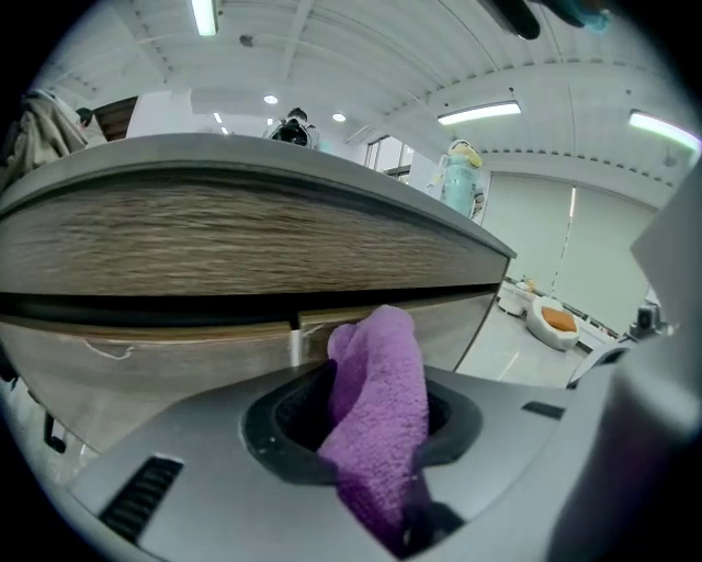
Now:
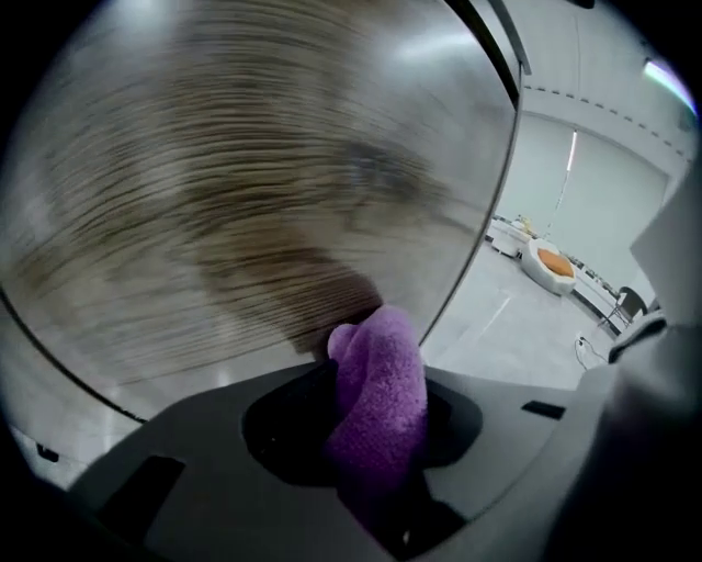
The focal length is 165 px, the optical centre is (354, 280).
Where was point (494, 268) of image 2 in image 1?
[500, 329]
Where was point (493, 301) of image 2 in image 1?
[494, 364]
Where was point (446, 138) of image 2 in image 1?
[448, 345]
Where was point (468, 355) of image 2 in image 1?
hidden
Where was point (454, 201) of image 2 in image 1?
[449, 354]
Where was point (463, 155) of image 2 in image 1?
[454, 342]
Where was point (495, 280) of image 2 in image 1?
[498, 343]
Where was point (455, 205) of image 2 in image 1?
[449, 355]
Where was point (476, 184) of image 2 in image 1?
[461, 342]
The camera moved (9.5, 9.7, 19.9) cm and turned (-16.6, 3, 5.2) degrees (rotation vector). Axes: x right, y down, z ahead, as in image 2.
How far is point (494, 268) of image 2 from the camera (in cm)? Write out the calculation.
Match in image 1: (500, 329)
Lens distortion: too large to triangulate
Depth by eye ≈ 150.6 cm
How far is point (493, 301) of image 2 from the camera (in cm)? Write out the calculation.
Match in image 1: (494, 364)
Lens distortion: too large to triangulate
Depth by eye ≈ 98.1 cm
